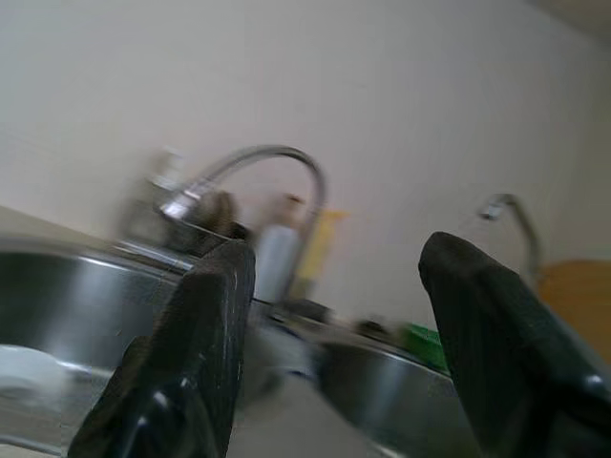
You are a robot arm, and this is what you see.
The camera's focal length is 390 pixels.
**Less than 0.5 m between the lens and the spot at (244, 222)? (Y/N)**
N.

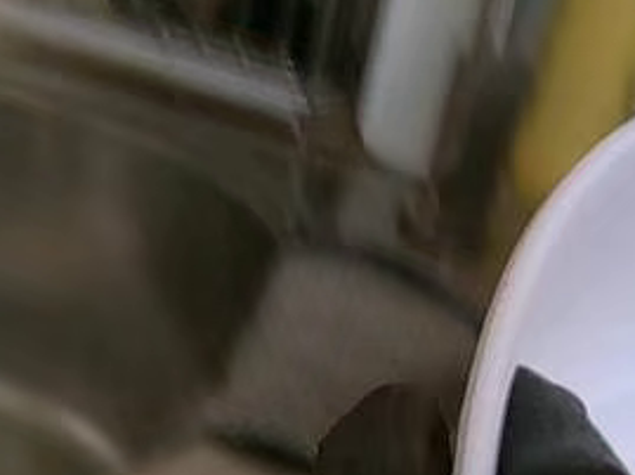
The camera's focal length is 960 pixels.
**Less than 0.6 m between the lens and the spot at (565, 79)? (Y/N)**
Y.

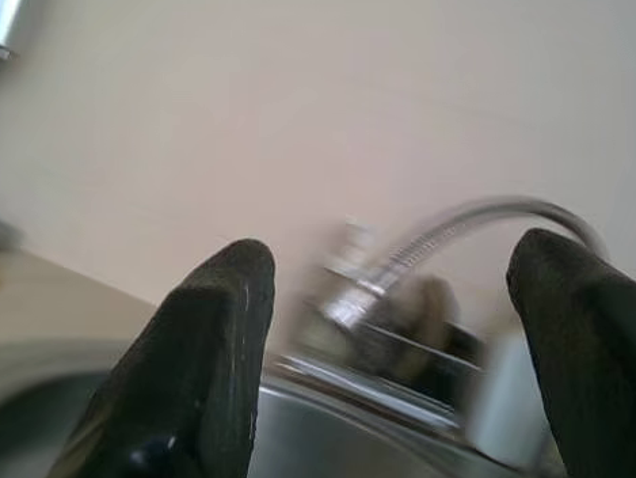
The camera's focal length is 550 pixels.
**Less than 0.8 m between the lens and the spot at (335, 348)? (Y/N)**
Y.

